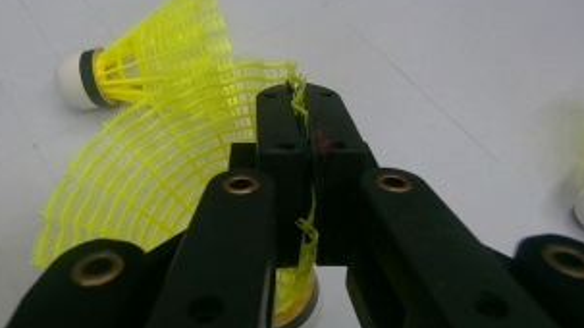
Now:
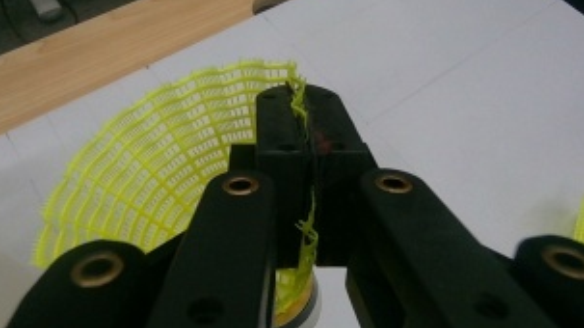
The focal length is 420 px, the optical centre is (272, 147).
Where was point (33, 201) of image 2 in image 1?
out of view
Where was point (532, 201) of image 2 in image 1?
[543, 100]
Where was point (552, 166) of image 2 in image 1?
[563, 62]
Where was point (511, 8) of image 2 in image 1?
out of view
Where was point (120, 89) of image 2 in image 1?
out of view
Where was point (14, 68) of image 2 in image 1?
out of view
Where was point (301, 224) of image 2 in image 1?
on the gripper
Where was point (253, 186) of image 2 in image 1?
on the gripper
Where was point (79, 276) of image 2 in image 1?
on the gripper
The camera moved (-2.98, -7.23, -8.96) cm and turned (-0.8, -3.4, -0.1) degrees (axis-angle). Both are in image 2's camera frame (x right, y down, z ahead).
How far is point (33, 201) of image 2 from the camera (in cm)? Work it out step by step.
Match in image 1: out of view, so can't triangulate
Depth ≈ 29.5 cm
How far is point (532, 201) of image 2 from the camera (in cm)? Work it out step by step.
Match in image 1: (543, 100)
Lens distortion: small
With the camera's turn undone = (543, 100) rotated by (0.8, 3.4, 0.1) degrees = (580, 92)
Shift in y = 92 − 201 = -109 px
Pixels from centre = 92 − 147 = -55 px
Depth = (focal length × move down − pixels from centre × move ahead) / shift = (420 × (-7.23) − (-55) × (-8.96)) / (-109) = (-3036.6 − 492.8) / (-109) = -3529.4 / (-109) = 32.4 cm
